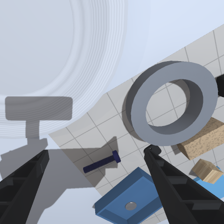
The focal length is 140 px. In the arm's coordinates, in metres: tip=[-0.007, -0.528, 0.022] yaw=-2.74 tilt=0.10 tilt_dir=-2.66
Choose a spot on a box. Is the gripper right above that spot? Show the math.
Box: at (205, 139)
Going straight down, the gripper lands at: (92, 123)
Offset right in the picture ≈ 0.159 m
Offset up in the picture ≈ -0.020 m
Picture right, in the arm's axes = (cos(yaw), sin(yaw)) = (cos(-2.74), sin(-2.74)) = (-0.920, -0.391)
Picture up, in the arm's axes = (-sin(yaw), cos(yaw)) = (0.391, -0.920)
Move = offset right × picture right + offset up × picture up = 0.159 × (-0.920, -0.391) + (-0.020) × (0.391, -0.920) = (-0.154, -0.044) m
Goal = tip + move = (-0.007, -0.528) + (-0.154, -0.044) = (-0.161, -0.572) m
Distance to move = √((-0.154)² + (-0.044)²) = 0.160 m
Lined up (within 0.02 m)? 0.160 ≥ 0.02, so no
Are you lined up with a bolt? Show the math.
Bolt: at (102, 162)
Going straight down, the gripper lands at: (92, 123)
Offset right in the picture ≈ 0.015 m
Offset up in the picture ≈ -0.062 m
Picture right, in the arm's axes = (cos(yaw), sin(yaw)) = (cos(-2.74), sin(-2.74)) = (-0.920, -0.391)
Picture up, in the arm's axes = (-sin(yaw), cos(yaw)) = (0.391, -0.920)
Move = offset right × picture right + offset up × picture up = 0.015 × (-0.920, -0.391) + (-0.062) × (0.391, -0.920) = (-0.038, 0.051) m
Goal = tip + move = (-0.007, -0.528) + (-0.038, 0.051) = (-0.045, -0.477) m
Distance to move = √((-0.038)² + 0.051²) = 0.064 m
Lined up (within 0.02 m)? 0.064 ≥ 0.02, so no
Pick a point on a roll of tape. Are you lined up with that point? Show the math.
Roll of tape: at (194, 111)
Going straight down, the gripper lands at: (92, 123)
Offset right in the picture ≈ 0.141 m
Offset up in the picture ≈ 0.018 m
Picture right, in the arm's axes = (cos(yaw), sin(yaw)) = (cos(-2.74), sin(-2.74)) = (-0.920, -0.391)
Picture up, in the arm's axes = (-sin(yaw), cos(yaw)) = (0.391, -0.920)
Move = offset right × picture right + offset up × picture up = 0.141 × (-0.920, -0.391) + 0.018 × (0.391, -0.920) = (-0.123, -0.072) m
Goal = tip + move = (-0.007, -0.528) + (-0.123, -0.072) = (-0.130, -0.600) m
Distance to move = √((-0.123)² + (-0.072)²) = 0.143 m
Lined up (within 0.02 m)? 0.143 ≥ 0.02, so no
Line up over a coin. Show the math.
Coin: at (130, 206)
Going straight down, the gripper lands at: (92, 123)
Offset right in the picture ≈ 0.073 m
Offset up in the picture ≈ -0.181 m
Picture right, in the arm's axes = (cos(yaw), sin(yaw)) = (cos(-2.74), sin(-2.74)) = (-0.920, -0.391)
Picture up, in the arm's axes = (-sin(yaw), cos(yaw)) = (0.391, -0.920)
Move = offset right × picture right + offset up × picture up = 0.073 × (-0.920, -0.391) + (-0.181) × (0.391, -0.920) = (-0.138, 0.138) m
Goal = tip + move = (-0.007, -0.528) + (-0.138, 0.138) = (-0.145, -0.390) m
Distance to move = √((-0.138)² + 0.138²) = 0.195 m
Already lined up (within 0.02 m)? 0.195 ≥ 0.02, so no
